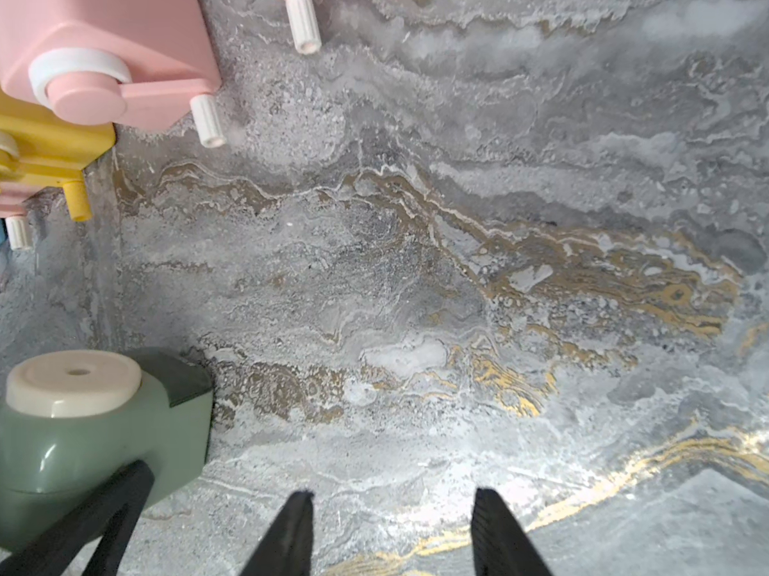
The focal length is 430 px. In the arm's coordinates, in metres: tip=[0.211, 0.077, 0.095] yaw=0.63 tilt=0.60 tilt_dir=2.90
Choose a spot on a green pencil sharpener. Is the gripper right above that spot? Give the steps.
Green pencil sharpener: pixel (93, 411)
Where the gripper would land: (487, 399)
Error right in the picture ~ -0.157 m
Error up in the picture ~ -0.009 m
Picture right, in the arm's axes = (cos(yaw), sin(yaw)) = (cos(0.63), sin(0.63)) = (0.808, 0.589)
Picture up, in the arm's axes = (-sin(yaw), cos(yaw)) = (-0.589, 0.808)
Move = error right * picture right + error up * picture up = -0.157 * (0.808, 0.589) + (-0.009) * (-0.589, 0.808) = (-0.122, -0.100) m
Target = tip + move = (0.211, 0.077) + (-0.122, -0.100) = (0.089, -0.023) m
Distance to move = sqrt((-0.122)**2 + (-0.100)**2) = 0.158 m
Lined up (within 0.02 m)? 0.158 >= 0.02, so no
